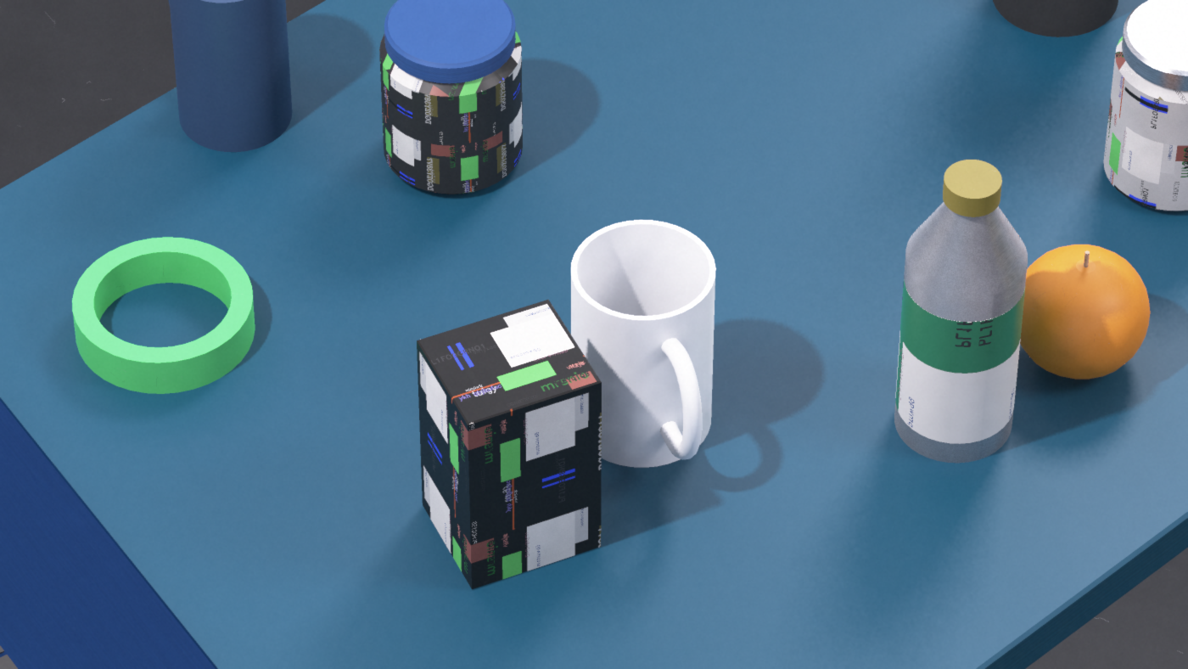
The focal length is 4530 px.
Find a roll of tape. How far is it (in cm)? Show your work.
Pixel: (170, 361)
Edges: (73, 323), (253, 308)
Size in the image = sqrt((253 - 73)^2 + (323 - 308)^2) = 181 px
True size ≈ 9.8 cm
Depth = focal length * true size / size in the image = 4530 * 9.8 / 181 = 245.3 cm
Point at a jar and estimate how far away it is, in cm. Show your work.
Pixel: (451, 93)
Edges: (382, 97), (521, 95)
Size in the image = sqrt((521 - 382)^2 + (97 - 95)^2) = 139 px
True size ≈ 7.9 cm
Depth = focal length * true size / size in the image = 4530 * 7.9 / 139 = 257.5 cm
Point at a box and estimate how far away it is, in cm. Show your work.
Pixel: (510, 443)
Edges: (507, 312), (516, 574)
Size in the image = sqrt((516 - 507)^2 + (574 - 312)^2) = 262 px
True size ≈ 14.2 cm
Depth = focal length * true size / size in the image = 4530 * 14.2 / 262 = 245.5 cm
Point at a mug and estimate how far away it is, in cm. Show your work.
Pixel: (647, 338)
Edges: (643, 220), (643, 467)
Size in the image = 467 - 220 = 247 px
True size ≈ 13.4 cm
Depth = focal length * true size / size in the image = 4530 * 13.4 / 247 = 245.8 cm
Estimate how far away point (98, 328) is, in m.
2.484
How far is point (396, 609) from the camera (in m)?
2.370
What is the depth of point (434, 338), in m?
2.336
